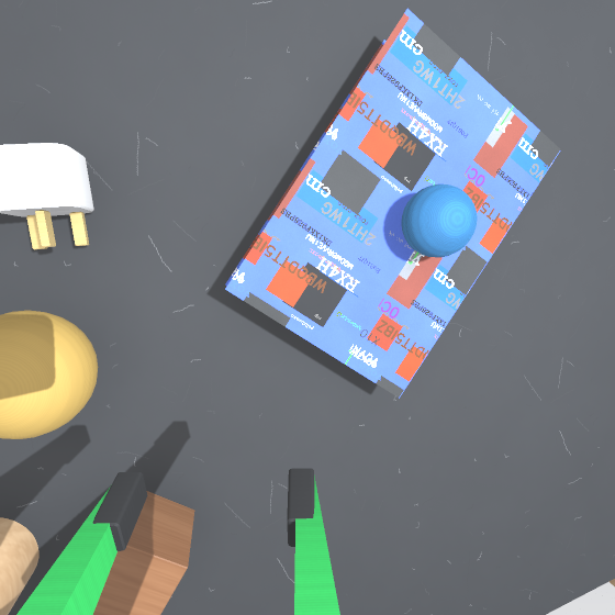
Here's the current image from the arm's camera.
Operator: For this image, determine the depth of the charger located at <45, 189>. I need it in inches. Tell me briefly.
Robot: It's about 8 inches away.
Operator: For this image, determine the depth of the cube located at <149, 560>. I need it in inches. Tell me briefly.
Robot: It's about 9 inches away.
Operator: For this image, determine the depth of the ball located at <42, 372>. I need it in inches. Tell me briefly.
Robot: It's about 8 inches away.
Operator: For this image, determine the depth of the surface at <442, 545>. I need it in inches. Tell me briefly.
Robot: It's about 13 inches away.
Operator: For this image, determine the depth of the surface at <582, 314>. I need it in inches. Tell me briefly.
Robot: It's about 13 inches away.
